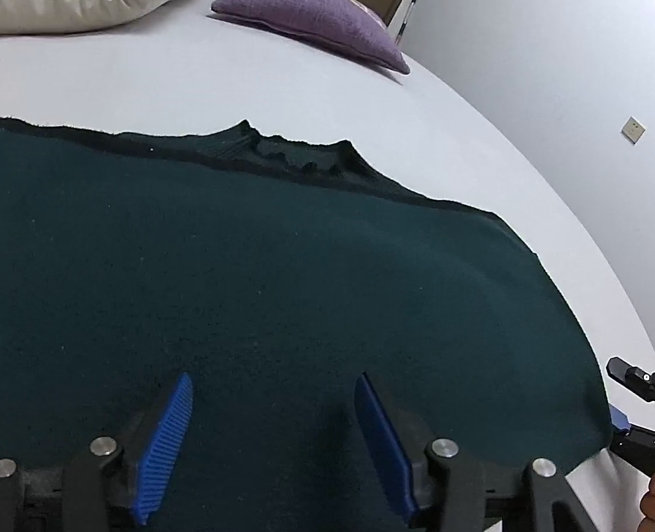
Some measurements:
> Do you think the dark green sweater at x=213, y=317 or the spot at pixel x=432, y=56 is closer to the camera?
dark green sweater at x=213, y=317
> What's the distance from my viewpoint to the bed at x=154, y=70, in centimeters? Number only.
30.3
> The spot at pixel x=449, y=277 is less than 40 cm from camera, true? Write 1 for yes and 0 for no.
1
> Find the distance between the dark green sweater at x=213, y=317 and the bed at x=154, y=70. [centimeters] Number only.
31.1
